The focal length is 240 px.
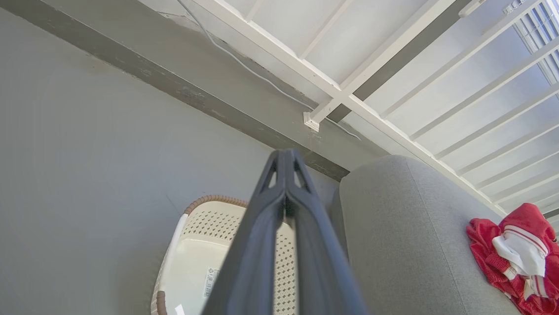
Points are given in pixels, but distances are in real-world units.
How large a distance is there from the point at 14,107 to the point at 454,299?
34.39 inches

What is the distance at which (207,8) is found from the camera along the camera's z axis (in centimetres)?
60.9

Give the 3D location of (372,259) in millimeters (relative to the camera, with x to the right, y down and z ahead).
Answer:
(205, 226, 547)

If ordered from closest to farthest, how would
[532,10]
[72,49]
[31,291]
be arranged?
[31,291] → [72,49] → [532,10]

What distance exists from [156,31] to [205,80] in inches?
7.80

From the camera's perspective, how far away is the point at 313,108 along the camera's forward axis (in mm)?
989

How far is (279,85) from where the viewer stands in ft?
3.051

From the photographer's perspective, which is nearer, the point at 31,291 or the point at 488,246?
the point at 31,291

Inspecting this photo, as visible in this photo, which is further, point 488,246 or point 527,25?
point 527,25

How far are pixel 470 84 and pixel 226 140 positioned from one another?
0.995 meters

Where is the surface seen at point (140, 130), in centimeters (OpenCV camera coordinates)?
(-32.8, -6.4, 55.9)

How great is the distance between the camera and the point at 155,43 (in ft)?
2.085

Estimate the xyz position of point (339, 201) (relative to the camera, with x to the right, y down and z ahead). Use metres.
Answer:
(0.175, 0.128, 0.722)

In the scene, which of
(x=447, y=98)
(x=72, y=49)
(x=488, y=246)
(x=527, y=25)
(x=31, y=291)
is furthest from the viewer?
(x=447, y=98)

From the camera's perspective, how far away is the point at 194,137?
2.105ft

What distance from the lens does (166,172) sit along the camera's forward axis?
1.793 ft

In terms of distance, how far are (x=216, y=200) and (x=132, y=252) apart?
7.13 inches

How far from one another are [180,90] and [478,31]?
104.0cm

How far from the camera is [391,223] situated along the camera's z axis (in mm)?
548

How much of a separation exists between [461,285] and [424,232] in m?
0.105

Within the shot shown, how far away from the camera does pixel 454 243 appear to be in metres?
0.486

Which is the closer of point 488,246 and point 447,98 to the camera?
point 488,246

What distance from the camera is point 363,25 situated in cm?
85.6
